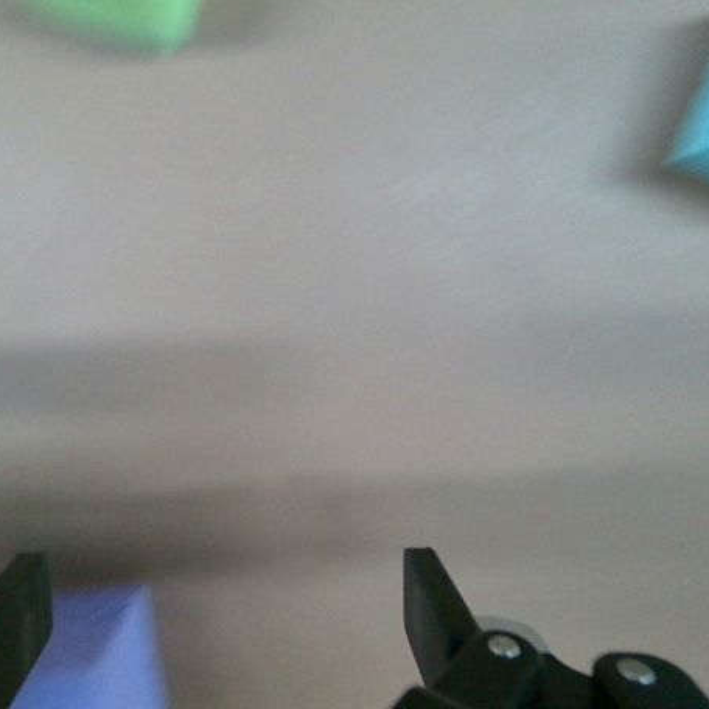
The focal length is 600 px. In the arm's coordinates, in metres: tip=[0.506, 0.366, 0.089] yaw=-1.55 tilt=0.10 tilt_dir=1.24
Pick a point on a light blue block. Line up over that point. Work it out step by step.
Light blue block: pixel (100, 661)
Spot straight below the gripper: (260, 461)
Offset right in the picture ≈ -0.051 m
Offset up in the picture ≈ -0.056 m
Picture right, in the arm's axes = (cos(yaw), sin(yaw)) = (cos(-1.55), sin(-1.55)) = (0.021, -1.000)
Picture up, in the arm's axes = (-sin(yaw), cos(yaw)) = (1.000, 0.021)
Move = offset right * picture right + offset up * picture up = -0.051 * (0.021, -1.000) + (-0.056) * (1.000, 0.021) = (-0.057, 0.050) m
Goal = tip + move = (0.506, 0.366) + (-0.057, 0.050) = (0.449, 0.416) m
Length of the move = sqrt((-0.057)^2 + 0.050^2) = 0.076 m
Lined up to begin with (within 0.02 m)? 0.076 >= 0.02, so no
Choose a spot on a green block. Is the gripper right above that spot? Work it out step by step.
Green block: pixel (145, 5)
Spot straight below the gripper: (260, 461)
Offset right in the picture ≈ -0.034 m
Offset up in the picture ≈ 0.173 m
Picture right, in the arm's axes = (cos(yaw), sin(yaw)) = (cos(-1.55), sin(-1.55)) = (0.021, -1.000)
Picture up, in the arm's axes = (-sin(yaw), cos(yaw)) = (1.000, 0.021)
Move = offset right * picture right + offset up * picture up = -0.034 * (0.021, -1.000) + 0.173 * (1.000, 0.021) = (0.172, 0.038) m
Goal = tip + move = (0.506, 0.366) + (0.172, 0.038) = (0.678, 0.404) m
Length of the move = sqrt(0.172^2 + 0.038^2) = 0.176 m
Lined up (within 0.02 m)? 0.176 >= 0.02, so no
